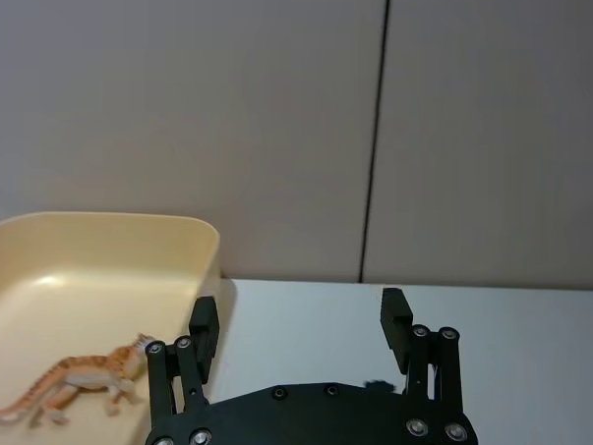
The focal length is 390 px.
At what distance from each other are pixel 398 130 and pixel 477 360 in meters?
0.218

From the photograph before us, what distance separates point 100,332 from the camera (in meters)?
0.369

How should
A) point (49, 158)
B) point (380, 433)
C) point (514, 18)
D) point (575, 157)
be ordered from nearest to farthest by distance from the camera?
point (380, 433)
point (514, 18)
point (575, 157)
point (49, 158)

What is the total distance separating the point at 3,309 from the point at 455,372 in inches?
17.02

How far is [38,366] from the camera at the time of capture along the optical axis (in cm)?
33.7

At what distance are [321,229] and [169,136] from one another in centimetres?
17.2

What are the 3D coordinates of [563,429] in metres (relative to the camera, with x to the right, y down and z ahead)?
(0.205, 0.160, 0.299)

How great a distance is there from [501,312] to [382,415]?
1.118 feet

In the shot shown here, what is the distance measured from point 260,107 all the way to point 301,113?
0.036 metres

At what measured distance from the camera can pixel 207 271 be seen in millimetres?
335

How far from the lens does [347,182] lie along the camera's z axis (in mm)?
365

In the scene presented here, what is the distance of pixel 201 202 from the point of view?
1.292 feet

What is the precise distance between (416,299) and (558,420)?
15.0cm

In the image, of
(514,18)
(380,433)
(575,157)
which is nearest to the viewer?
(380,433)

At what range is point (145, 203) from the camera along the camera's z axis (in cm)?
40.2

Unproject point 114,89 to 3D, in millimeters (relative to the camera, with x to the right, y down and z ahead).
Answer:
(-161, -117, 337)

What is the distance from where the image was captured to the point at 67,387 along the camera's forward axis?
1.000 feet

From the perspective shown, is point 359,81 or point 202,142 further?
point 202,142

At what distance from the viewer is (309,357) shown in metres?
0.352

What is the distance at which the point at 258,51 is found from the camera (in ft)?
1.017

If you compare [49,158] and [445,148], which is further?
[49,158]

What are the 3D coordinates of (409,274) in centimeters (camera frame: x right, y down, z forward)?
(12.1, 5.6, 41.6)

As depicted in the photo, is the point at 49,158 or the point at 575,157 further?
the point at 49,158
